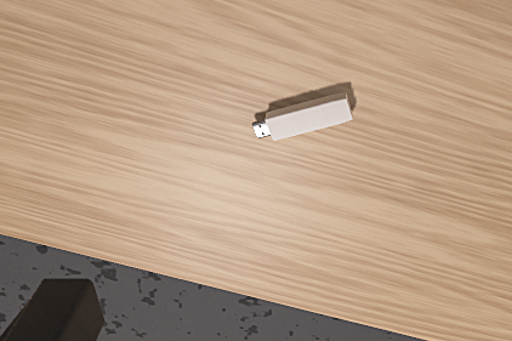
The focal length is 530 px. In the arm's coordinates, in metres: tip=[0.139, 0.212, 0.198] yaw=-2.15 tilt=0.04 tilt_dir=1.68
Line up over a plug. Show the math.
Plug: pixel (305, 117)
Spot straight below the gripper: (345, 64)
Gap right in the picture: about -0.017 m
Gap up in the picture: about -0.020 m
Picture right, in the arm's axes = (cos(yaw), sin(yaw)) = (cos(-2.15), sin(-2.15)) = (-0.547, -0.837)
Picture up, in the arm's axes = (-sin(yaw), cos(yaw)) = (0.837, -0.547)
Move = gap right * picture right + gap up * picture up = -0.017 * (-0.547, -0.837) + (-0.020) * (0.837, -0.547) = (-0.007, 0.025) m
Target = tip + move = (0.139, 0.212) + (-0.007, 0.025) = (0.132, 0.237) m
Distance to move = sqrt((-0.007)^2 + 0.025^2) = 0.026 m
Lined up already (within 0.02 m)? 0.026 >= 0.02, so no
